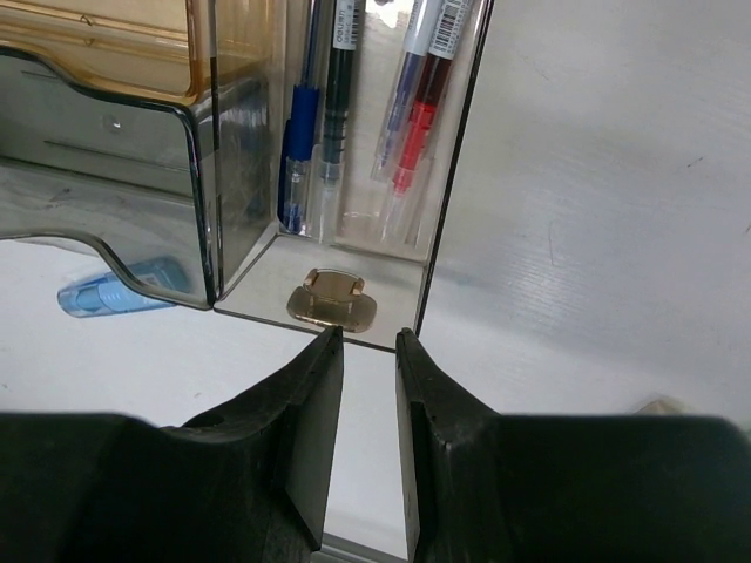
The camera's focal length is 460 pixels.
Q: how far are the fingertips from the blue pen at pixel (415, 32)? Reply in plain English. The distance separating the blue pen at pixel (415, 32) from the fingertips is 11.1 cm.
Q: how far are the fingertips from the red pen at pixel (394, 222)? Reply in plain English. The distance separating the red pen at pixel (394, 222) from the fingertips is 8.0 cm.
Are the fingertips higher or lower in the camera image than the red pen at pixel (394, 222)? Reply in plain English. The fingertips are lower in the camera image.
